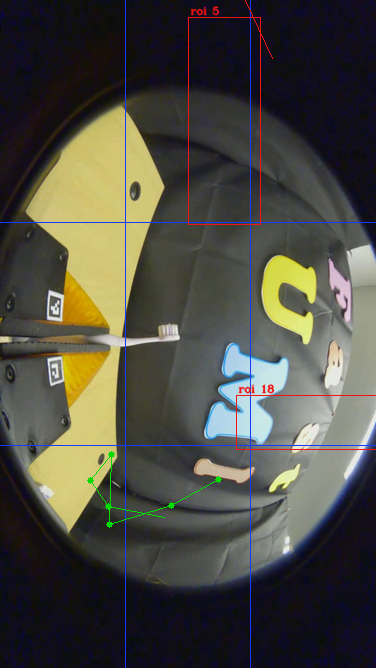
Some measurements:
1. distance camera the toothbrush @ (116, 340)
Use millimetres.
Roughly 132 mm
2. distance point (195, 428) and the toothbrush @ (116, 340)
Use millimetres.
Roughly 614 mm
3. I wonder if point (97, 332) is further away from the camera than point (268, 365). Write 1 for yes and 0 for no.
0
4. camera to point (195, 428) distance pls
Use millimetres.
Roughly 602 mm
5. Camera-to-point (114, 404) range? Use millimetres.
Roughly 544 mm
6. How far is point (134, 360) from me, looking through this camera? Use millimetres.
Roughly 608 mm
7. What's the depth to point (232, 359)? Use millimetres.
Roughly 563 mm
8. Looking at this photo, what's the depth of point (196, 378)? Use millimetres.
Roughly 584 mm
